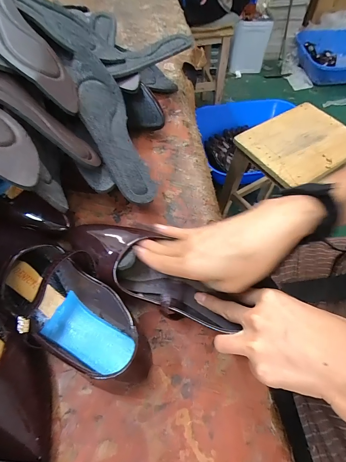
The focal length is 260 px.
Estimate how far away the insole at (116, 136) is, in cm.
37.1
